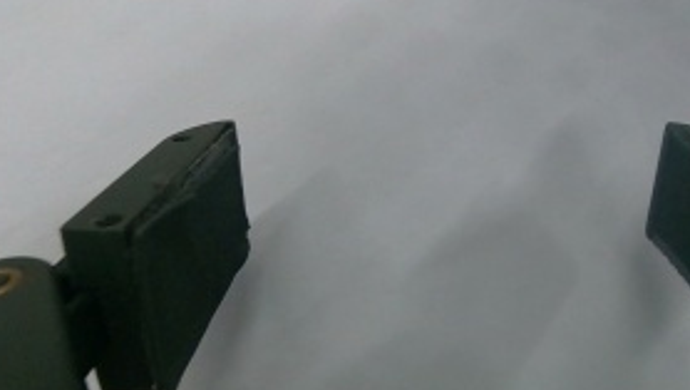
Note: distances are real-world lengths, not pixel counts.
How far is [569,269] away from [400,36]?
0.071m

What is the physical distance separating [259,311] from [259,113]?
0.046 m

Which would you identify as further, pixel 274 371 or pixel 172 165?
pixel 274 371

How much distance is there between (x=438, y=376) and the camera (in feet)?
0.350

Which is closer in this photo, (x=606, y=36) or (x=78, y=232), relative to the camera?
(x=78, y=232)

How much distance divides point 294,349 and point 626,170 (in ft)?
0.280

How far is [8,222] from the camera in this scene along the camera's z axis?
0.398 feet

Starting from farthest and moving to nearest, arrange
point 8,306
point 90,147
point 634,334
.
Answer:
point 90,147 > point 634,334 > point 8,306

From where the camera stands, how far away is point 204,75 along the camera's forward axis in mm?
134

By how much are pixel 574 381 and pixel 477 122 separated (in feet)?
0.199

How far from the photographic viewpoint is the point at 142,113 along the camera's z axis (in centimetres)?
13.1

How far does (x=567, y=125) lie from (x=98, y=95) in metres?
0.112

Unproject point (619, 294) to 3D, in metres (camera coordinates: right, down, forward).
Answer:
(0.059, 0.021, 0.110)

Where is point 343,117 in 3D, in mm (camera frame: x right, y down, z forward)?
(0, -18, 129)

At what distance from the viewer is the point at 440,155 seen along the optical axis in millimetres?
124

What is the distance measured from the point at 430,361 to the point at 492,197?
3.8 cm

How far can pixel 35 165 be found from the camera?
126 mm

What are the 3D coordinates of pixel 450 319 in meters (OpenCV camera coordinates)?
(0.022, 0.025, 0.110)

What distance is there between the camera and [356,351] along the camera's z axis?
109mm

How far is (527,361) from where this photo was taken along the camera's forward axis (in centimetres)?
10.7

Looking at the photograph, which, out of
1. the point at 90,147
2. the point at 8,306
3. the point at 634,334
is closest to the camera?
the point at 8,306

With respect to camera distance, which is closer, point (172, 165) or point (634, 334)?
point (172, 165)

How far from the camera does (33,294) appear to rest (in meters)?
0.069
